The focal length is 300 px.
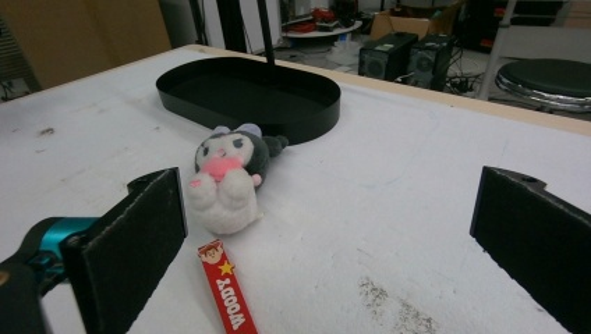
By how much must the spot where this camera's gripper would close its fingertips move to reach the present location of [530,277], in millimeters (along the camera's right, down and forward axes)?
(48, 21, -39)

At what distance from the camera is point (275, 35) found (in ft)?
8.397

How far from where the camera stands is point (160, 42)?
1.858m

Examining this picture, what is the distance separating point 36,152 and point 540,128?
585 mm

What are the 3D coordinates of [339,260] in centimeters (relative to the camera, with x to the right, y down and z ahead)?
(3.1, 6.7, 21.4)

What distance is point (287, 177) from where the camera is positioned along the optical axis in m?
0.292

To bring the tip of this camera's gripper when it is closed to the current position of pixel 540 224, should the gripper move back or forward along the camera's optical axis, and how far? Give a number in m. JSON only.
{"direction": "back", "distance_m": 0.042}

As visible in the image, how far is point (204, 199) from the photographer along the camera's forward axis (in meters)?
0.208

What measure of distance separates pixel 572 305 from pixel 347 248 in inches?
6.42

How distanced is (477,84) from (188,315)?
6.901ft

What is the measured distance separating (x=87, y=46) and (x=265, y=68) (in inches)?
64.36

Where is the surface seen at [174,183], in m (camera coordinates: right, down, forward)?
(-0.035, 0.005, 0.088)

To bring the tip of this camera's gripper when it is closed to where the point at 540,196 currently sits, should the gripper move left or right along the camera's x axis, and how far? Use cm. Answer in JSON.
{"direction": "right", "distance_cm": 4.8}

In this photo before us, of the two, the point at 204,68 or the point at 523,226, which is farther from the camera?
the point at 204,68

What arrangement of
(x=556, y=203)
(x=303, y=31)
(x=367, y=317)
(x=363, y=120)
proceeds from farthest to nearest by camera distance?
(x=303, y=31), (x=363, y=120), (x=367, y=317), (x=556, y=203)

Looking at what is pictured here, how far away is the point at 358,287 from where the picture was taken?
0.197m

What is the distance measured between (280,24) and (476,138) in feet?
8.748

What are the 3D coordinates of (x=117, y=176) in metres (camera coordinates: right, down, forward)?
(-0.184, 0.010, 0.312)

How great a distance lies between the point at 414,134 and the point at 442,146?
3.5cm

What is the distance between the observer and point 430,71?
1589 mm

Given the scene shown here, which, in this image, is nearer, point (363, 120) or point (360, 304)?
point (360, 304)

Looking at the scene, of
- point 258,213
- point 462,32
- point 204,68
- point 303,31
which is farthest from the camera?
point 303,31

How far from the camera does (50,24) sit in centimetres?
147.1

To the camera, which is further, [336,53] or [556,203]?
[336,53]

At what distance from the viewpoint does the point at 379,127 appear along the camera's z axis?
0.358m

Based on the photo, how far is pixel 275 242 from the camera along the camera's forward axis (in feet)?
0.756

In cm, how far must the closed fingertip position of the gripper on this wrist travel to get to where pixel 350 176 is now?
18.1
